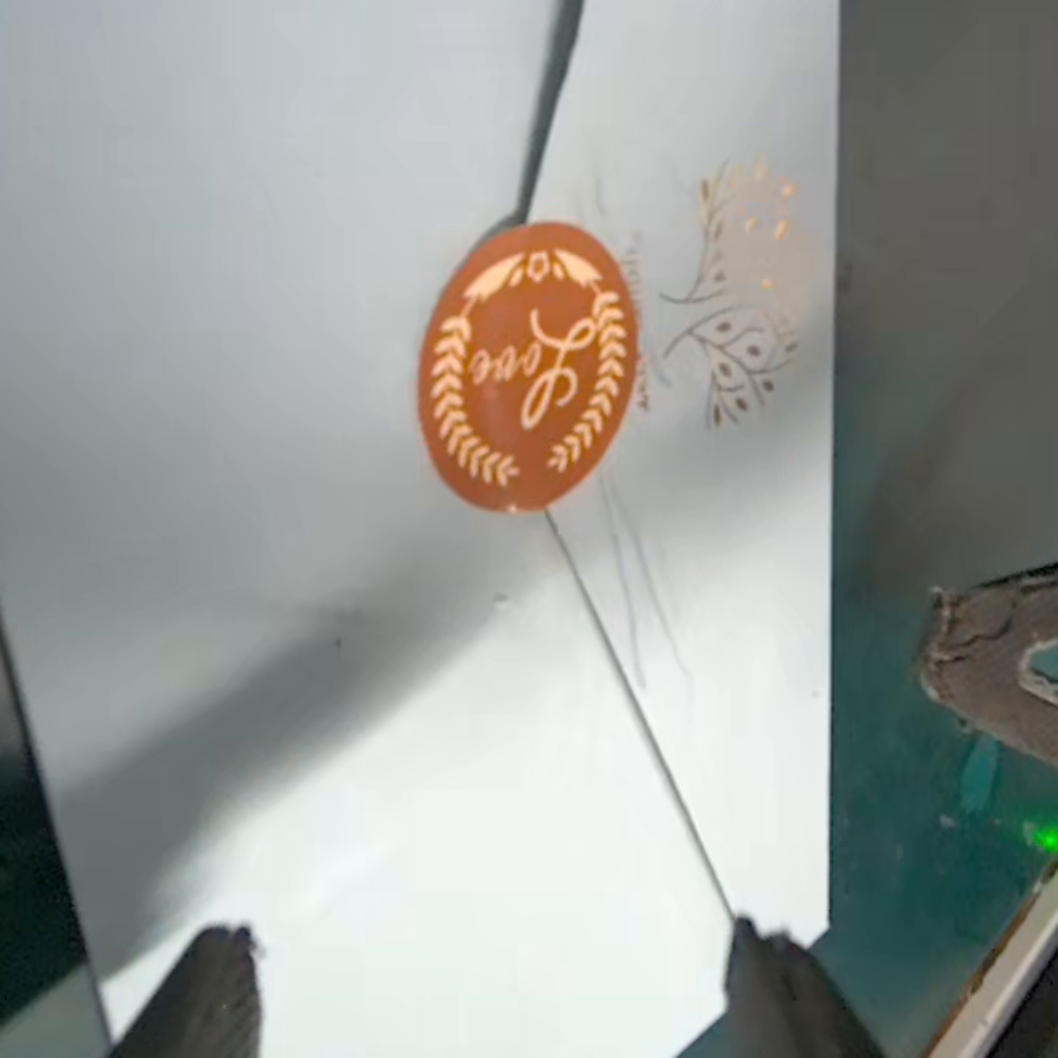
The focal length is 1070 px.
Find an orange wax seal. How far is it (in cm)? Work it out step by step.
Location: (524, 390)
Edge pixels: (517, 509), (536, 224)
Span in the image = √((536 − 517)² + (509 − 224)²) = 286 px
Actual span ≈ 3.0 cm
Depth = focal length × actual span ÷ span in the image = 1070 × 3.0 ÷ 286 = 11.2 cm
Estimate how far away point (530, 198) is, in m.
0.111
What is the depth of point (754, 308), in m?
0.138
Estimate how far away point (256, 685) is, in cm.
10.2
